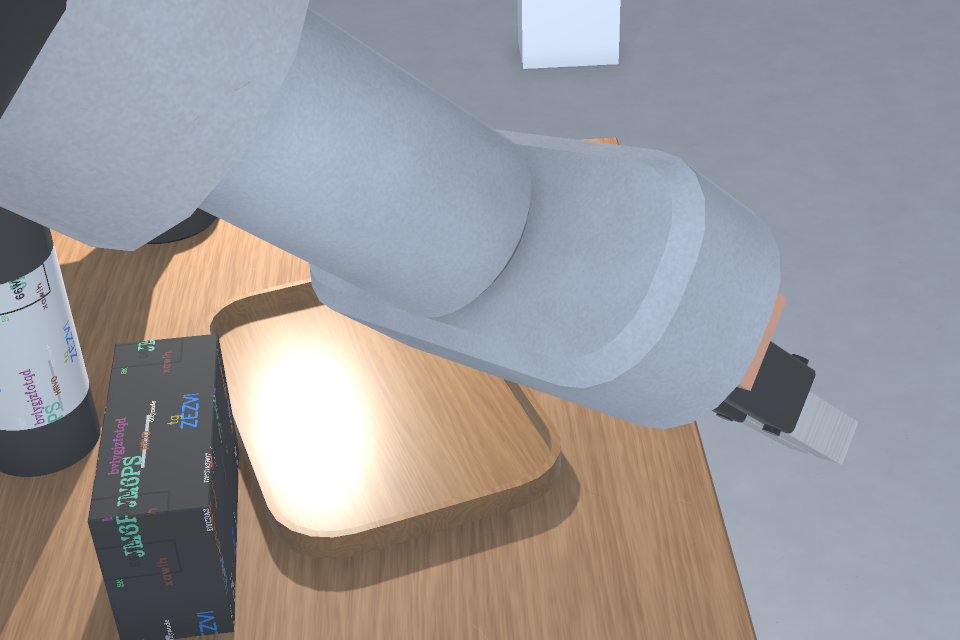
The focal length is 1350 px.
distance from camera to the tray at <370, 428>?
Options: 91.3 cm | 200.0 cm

91.3 cm

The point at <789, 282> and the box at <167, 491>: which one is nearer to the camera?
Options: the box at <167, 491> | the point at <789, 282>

the box at <167, 491>

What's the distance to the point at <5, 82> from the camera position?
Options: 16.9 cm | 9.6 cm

16.9 cm

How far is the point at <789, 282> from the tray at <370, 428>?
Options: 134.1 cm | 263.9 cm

134.1 cm

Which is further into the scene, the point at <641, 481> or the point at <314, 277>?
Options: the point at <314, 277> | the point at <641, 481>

the point at <641, 481>

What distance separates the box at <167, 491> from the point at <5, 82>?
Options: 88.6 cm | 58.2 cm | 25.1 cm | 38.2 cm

58.2 cm

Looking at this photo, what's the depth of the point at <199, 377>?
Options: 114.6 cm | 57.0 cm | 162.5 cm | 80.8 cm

80.8 cm

